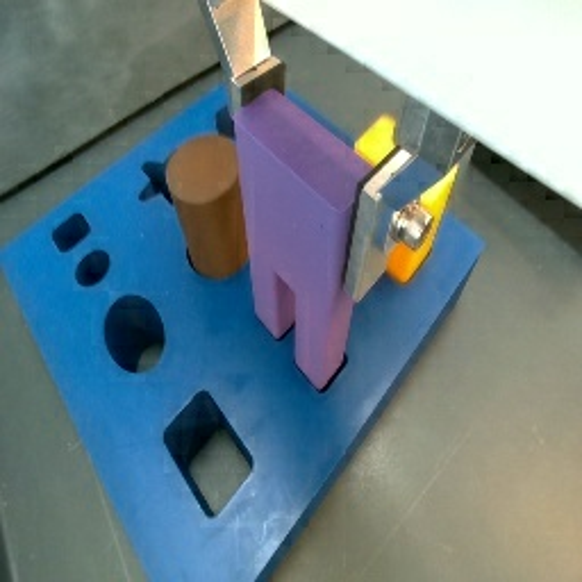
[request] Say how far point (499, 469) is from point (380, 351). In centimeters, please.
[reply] Approx. 9.7 cm.
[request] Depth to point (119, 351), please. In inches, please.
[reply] Approx. 8.9 in.
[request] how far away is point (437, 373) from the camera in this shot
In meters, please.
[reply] Approx. 0.241 m.
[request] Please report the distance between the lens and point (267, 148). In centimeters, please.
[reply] Approx. 13.0 cm.
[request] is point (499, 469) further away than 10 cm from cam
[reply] Yep.
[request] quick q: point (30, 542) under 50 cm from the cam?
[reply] Yep.
